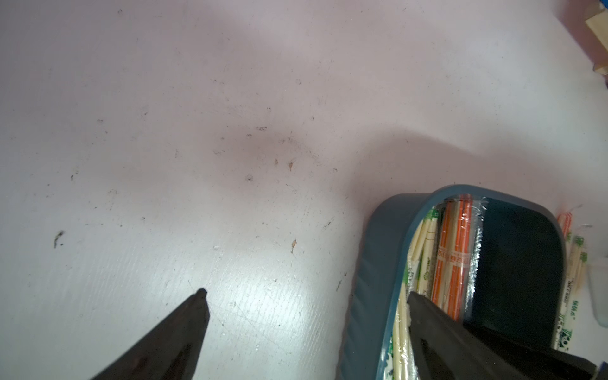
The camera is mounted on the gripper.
Input: Distance of the spot at pixel (509, 348) from the lens? (in mm) Return JSON.
Output: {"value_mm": 156}
Input: In terms of distance to the camera, which is greater: the spot at pixel (451, 332) or the spot at pixel (465, 46)? Return JSON.
Output: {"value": "spot at pixel (465, 46)"}
Input: How far off is the spot at pixel (175, 270) from whoever took this picture? (in mm) Return JSON.
Output: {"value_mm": 154}
Input: which is deeper the spot at pixel (66, 75) or the spot at pixel (360, 50)
Return JSON.
Output: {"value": "spot at pixel (360, 50)"}
Input: At what distance from the camera does the spot at pixel (365, 315) appear? (in mm) Return JSON.
Output: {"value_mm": 163}
Input: Let me check the distance from the spot at pixel (451, 332) to the spot at pixel (175, 270). (in mm) Return JSON.
Output: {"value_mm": 165}
